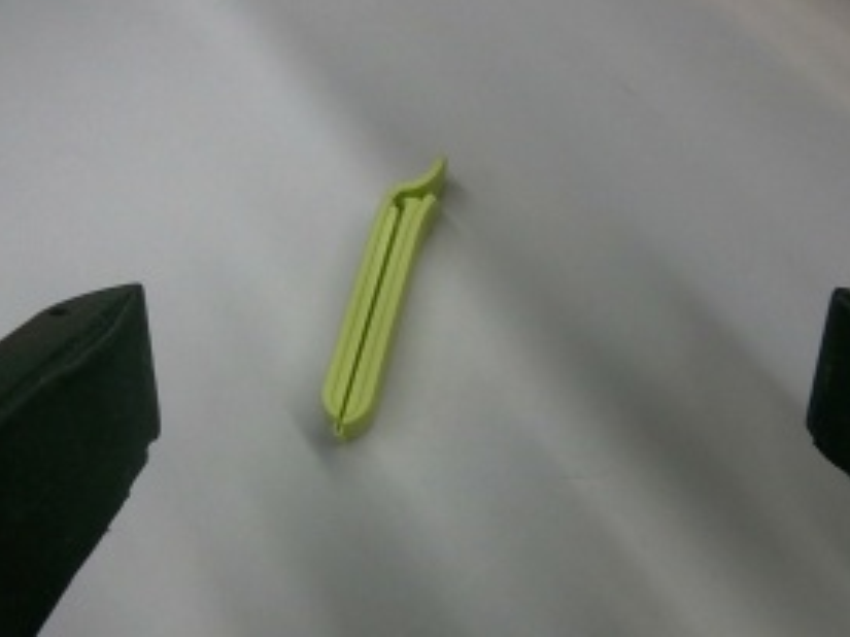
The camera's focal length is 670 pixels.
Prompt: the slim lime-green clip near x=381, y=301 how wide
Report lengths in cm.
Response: My estimate is 1.1 cm.

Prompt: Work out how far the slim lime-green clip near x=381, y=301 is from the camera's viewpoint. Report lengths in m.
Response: About 0.140 m from the camera.

